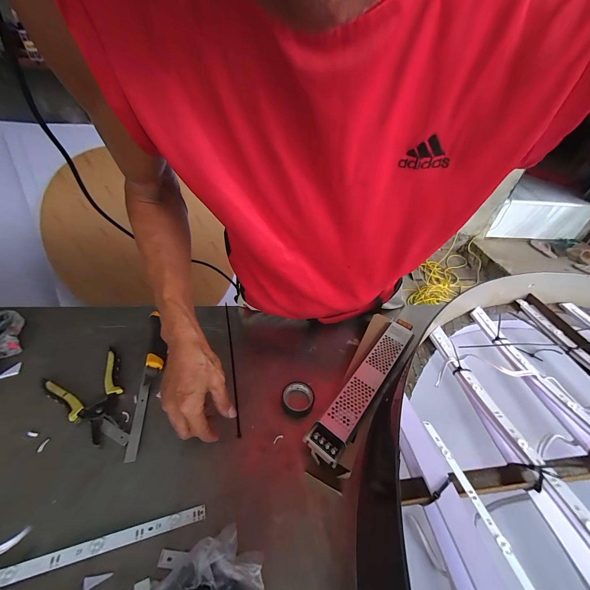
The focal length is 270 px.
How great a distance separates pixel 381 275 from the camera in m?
0.344

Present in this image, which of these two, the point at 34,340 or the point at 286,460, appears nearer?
the point at 286,460

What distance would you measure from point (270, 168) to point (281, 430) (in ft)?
1.182

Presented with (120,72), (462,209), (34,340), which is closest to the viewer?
(120,72)

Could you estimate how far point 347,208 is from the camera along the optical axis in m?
0.229

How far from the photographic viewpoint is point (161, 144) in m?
0.210

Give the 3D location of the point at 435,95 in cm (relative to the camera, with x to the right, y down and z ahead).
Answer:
(8.5, -12.1, 16.1)

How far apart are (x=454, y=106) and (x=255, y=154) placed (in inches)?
5.45

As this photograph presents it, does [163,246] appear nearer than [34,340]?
Yes

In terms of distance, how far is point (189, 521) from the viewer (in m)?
0.314

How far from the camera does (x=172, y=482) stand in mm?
346

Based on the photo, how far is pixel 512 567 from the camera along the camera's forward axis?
0.225 meters

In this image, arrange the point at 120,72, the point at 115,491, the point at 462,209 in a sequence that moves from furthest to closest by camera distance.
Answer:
the point at 115,491
the point at 462,209
the point at 120,72

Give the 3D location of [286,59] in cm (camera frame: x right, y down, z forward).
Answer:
(-0.5, -13.1, 14.8)

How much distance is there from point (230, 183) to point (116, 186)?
1.463 meters

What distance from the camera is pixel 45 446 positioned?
362 millimetres

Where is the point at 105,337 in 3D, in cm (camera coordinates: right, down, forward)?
(-37.0, 8.3, 51.7)

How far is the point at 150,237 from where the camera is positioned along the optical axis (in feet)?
1.174

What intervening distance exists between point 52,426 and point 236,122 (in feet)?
1.568

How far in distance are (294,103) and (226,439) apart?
415mm

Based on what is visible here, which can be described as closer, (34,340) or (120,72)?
(120,72)

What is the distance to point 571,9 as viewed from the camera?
0.408ft

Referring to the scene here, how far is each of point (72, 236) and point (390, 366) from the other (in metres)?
1.509
